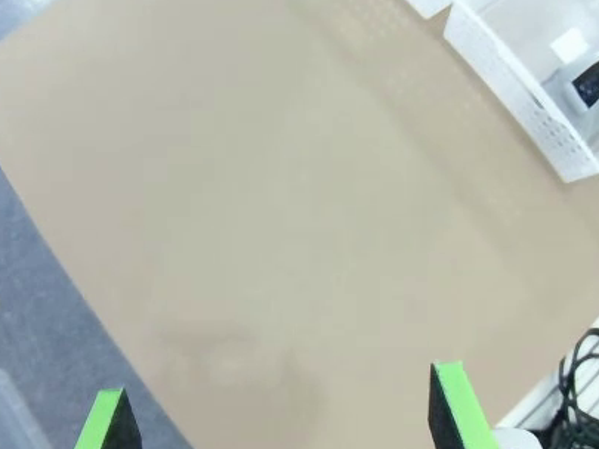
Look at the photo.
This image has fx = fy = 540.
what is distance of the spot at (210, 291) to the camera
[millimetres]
453 millimetres or so.

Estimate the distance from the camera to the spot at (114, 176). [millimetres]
That's 465 millimetres.

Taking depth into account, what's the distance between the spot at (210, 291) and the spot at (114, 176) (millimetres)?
About 137 millimetres.

